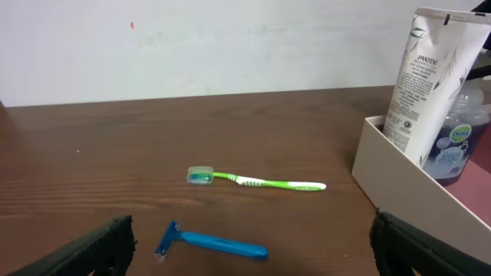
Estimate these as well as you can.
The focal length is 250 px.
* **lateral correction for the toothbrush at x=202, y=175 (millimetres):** 62 to the left
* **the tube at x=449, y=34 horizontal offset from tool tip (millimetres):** 173 to the right
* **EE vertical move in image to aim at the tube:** up
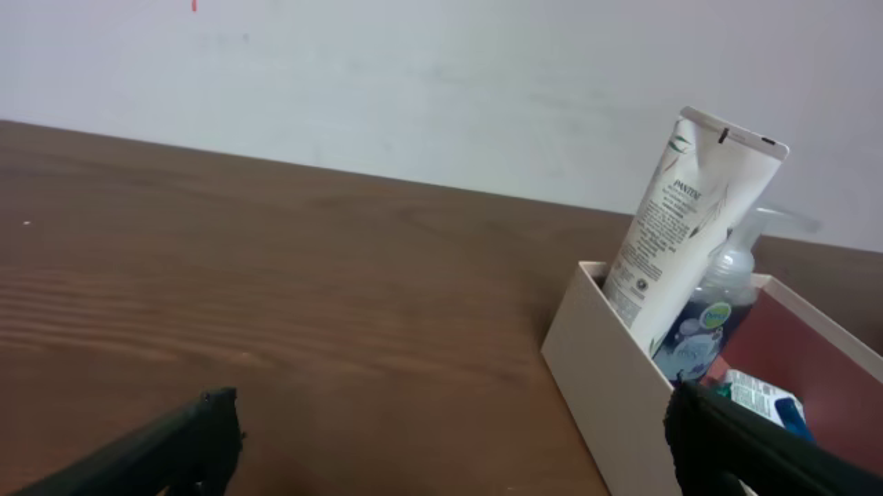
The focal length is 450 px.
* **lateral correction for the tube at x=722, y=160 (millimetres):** 153 to the right
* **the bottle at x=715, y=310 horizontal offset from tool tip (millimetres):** 192 to the right
